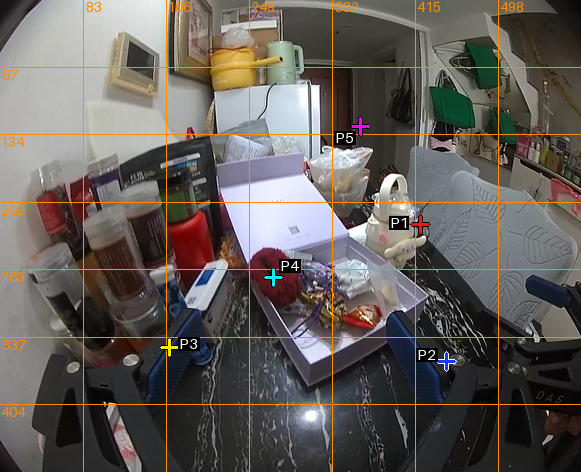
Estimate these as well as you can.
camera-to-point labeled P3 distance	7.9cm
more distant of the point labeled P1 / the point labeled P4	the point labeled P1
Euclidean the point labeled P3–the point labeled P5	398.5cm
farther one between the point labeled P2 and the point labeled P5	the point labeled P5
